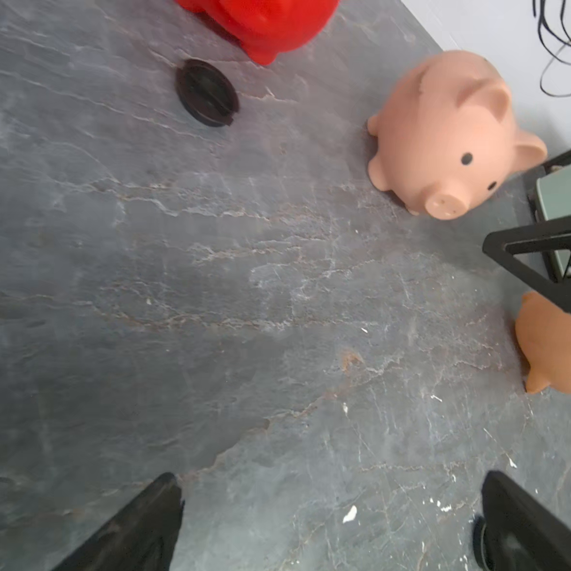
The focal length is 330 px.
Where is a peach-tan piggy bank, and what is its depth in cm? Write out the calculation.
Position in the image: (454, 144)
Edges: (401, 79), (485, 200)
Size in pixels = sqrt((485 - 401)**2 + (200 - 79)**2) = 147 px
Real size ~ 10.5 cm
Distance from the camera = focal length * real size / size in pixels = 330 * 10.5 / 147 = 23.6 cm
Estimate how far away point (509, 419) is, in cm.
34.1
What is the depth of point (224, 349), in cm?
16.1
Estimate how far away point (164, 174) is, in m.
0.162
